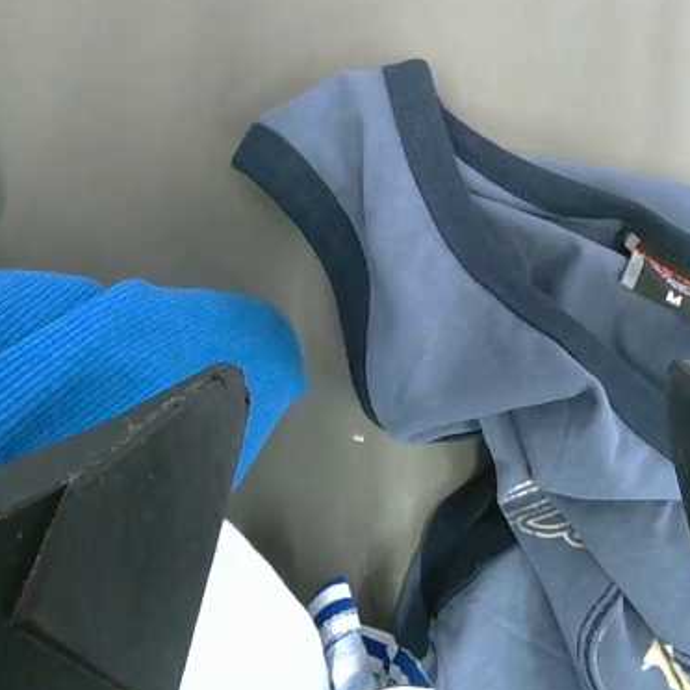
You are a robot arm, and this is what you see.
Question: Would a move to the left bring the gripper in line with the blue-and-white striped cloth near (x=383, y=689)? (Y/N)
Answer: Y.

